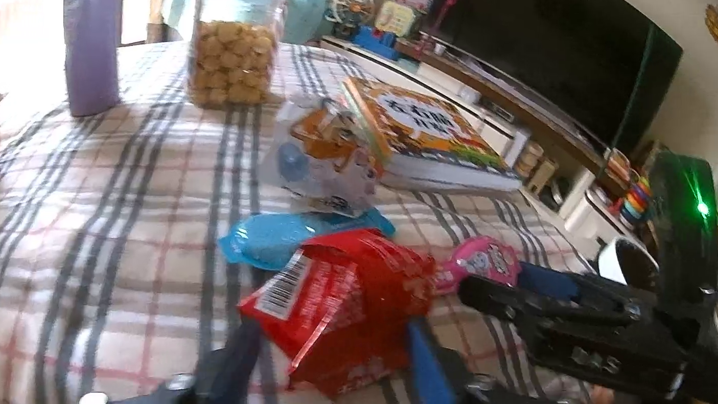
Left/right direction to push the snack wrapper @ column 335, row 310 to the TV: right.
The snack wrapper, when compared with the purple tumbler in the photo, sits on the right.
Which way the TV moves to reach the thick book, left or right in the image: left.
